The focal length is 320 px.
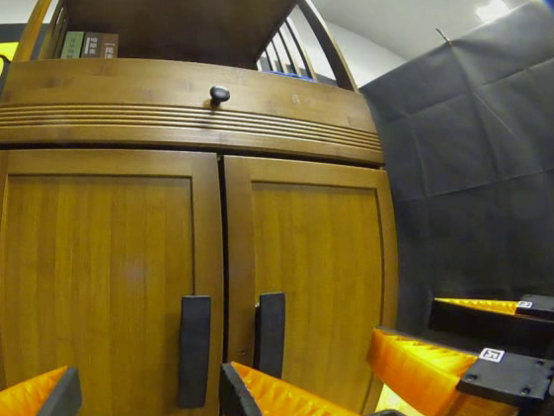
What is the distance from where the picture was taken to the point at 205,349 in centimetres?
29.2

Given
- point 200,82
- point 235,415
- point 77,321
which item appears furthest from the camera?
point 200,82

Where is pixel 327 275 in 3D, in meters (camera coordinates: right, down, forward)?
(0.070, 0.095, 0.402)

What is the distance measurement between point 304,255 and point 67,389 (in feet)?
1.043

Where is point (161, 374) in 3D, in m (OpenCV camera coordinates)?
(-0.108, 0.208, 0.283)

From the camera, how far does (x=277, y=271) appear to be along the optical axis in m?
0.368

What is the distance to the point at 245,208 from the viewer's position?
1.190ft

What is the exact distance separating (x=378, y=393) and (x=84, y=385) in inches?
17.83

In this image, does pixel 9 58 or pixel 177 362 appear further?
pixel 9 58

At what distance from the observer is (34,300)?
0.233 metres

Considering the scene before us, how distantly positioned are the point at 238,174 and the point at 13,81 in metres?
0.325

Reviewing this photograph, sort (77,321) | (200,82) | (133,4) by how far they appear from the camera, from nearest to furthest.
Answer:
(77,321) < (200,82) < (133,4)

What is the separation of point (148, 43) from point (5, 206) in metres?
0.750

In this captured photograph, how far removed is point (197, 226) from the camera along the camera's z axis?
334 mm

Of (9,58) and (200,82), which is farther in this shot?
(9,58)

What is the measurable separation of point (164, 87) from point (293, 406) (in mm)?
396

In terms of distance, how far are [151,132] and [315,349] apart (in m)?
0.368

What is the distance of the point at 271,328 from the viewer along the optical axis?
0.323 m

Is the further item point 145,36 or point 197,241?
point 145,36

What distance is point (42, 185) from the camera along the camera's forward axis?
261 mm

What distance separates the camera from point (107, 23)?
2.042ft

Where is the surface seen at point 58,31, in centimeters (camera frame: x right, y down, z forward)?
(-44.0, -48.5, 49.1)

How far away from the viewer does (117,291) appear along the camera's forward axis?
0.280m
